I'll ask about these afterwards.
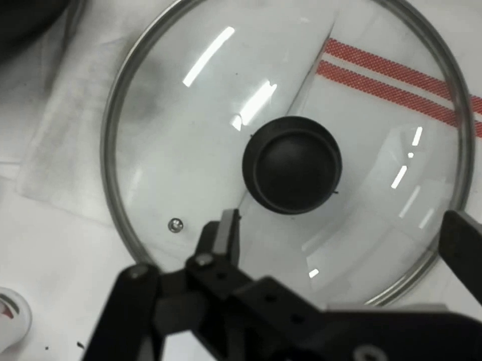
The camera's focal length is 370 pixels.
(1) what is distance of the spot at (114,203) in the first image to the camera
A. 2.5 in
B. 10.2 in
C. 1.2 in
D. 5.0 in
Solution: B
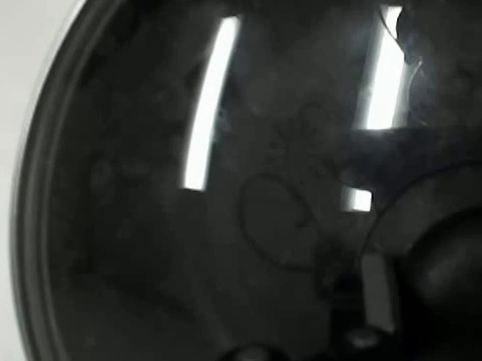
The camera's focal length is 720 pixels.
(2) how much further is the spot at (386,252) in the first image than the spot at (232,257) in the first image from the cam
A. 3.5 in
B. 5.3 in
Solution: B
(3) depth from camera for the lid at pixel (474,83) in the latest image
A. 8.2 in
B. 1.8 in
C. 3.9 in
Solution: A
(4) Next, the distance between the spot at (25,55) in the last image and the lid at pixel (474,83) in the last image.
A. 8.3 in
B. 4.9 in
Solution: A
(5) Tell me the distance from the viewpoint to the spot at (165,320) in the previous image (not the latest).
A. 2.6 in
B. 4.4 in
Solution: B
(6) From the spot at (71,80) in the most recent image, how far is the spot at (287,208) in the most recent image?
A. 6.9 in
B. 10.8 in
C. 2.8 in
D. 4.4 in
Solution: C
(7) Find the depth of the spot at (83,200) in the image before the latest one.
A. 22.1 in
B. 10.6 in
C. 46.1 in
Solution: B
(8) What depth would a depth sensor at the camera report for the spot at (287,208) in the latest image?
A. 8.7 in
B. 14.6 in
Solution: A
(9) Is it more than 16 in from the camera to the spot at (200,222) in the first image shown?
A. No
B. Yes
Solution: A
